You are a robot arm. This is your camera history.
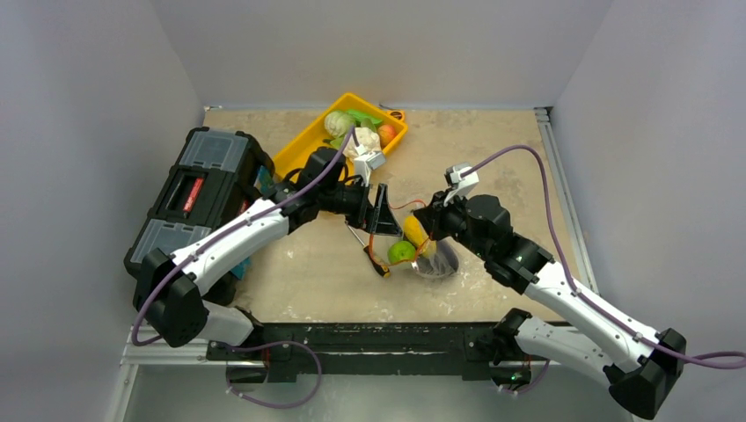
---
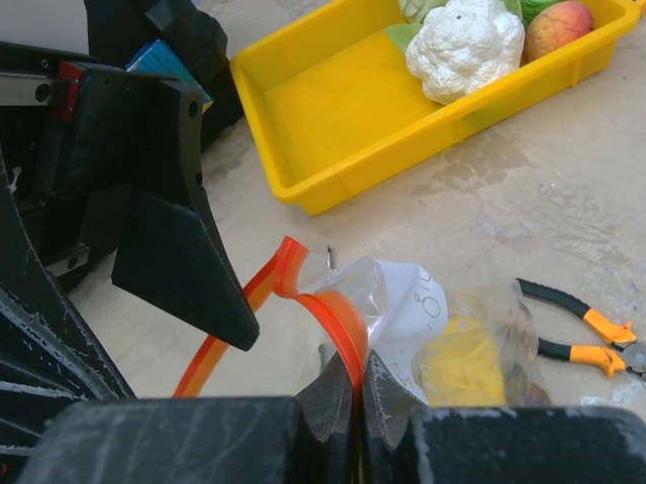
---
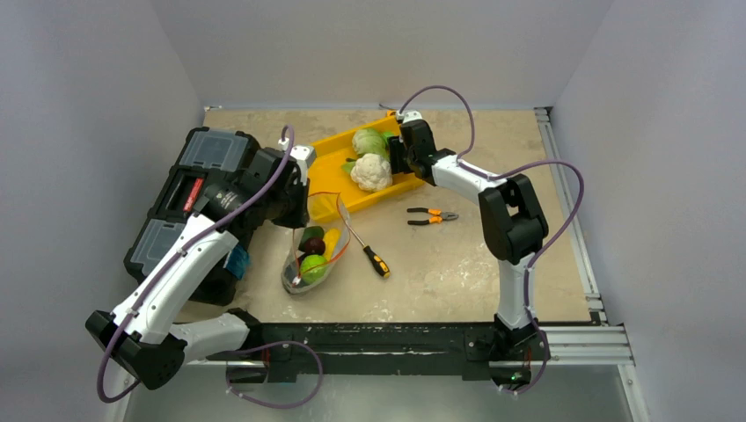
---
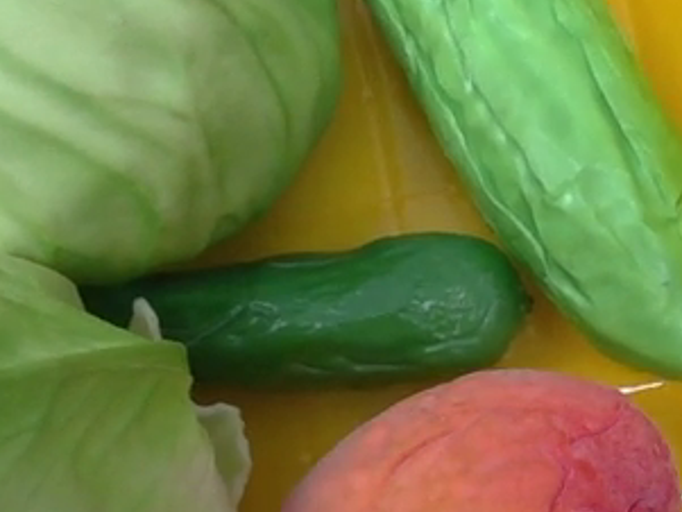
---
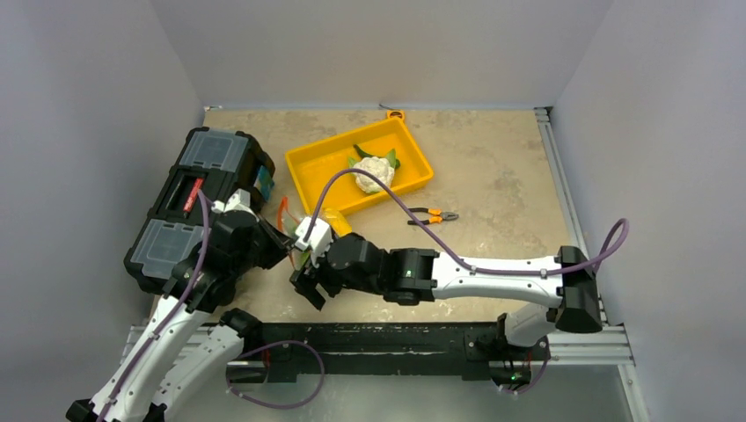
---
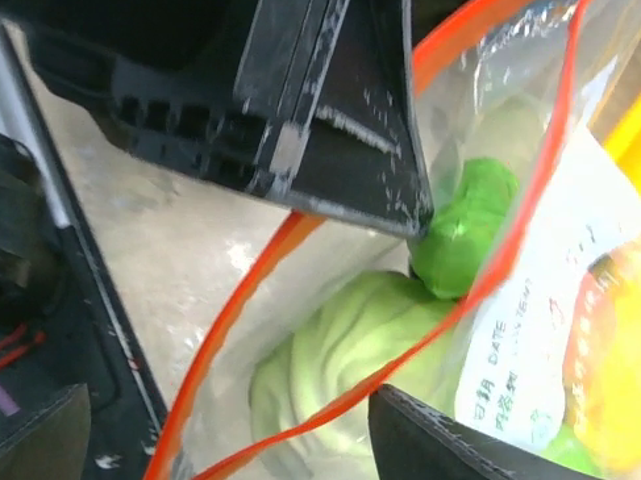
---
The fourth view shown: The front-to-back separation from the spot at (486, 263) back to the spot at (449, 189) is three centimetres.
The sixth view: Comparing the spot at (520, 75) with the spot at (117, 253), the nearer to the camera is the spot at (520, 75).
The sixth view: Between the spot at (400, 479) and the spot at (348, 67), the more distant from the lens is the spot at (348, 67).
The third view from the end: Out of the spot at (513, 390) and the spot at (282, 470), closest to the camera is the spot at (513, 390).
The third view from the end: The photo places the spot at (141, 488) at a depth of thirteen centimetres.
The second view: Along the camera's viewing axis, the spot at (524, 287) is thirty-four centimetres out.
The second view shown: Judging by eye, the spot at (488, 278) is thirty-seven centimetres from the camera.
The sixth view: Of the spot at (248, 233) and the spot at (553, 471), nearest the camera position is the spot at (553, 471).
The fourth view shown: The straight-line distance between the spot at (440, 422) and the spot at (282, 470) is nine centimetres.
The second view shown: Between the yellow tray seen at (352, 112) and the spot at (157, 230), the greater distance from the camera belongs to the yellow tray seen at (352, 112).
